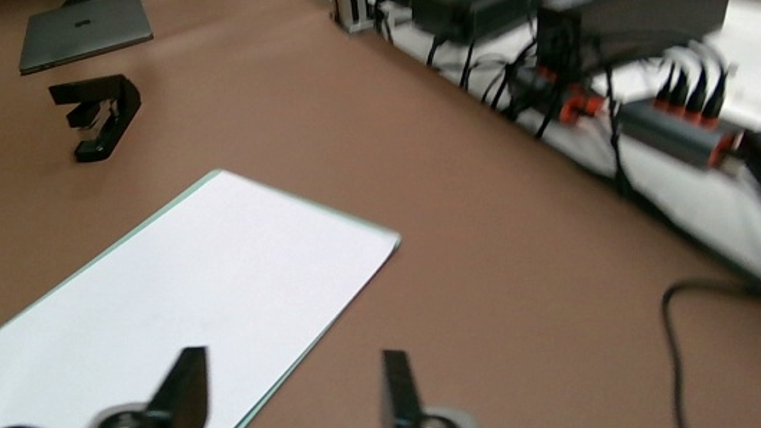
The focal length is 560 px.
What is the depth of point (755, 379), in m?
0.311
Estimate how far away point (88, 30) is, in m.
0.968
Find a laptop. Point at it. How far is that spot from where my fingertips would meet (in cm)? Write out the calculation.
Where the fingertips would meet: at (297, 380), depth ≈ 16.4 cm
Laptop: at (105, 23), depth ≈ 98.6 cm
Forward = object depth − fingertip depth = 98.6 − 16.4 = 82.2 cm
Right of the fingertips ≈ -39.6 cm
Down from the fingertips ≈ -33.4 cm
Total distance = √(forward² + right² + down²) = √(82.2² + (-39.6)² + (-33.4)²) = 97.2 cm
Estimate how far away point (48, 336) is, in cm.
40.9
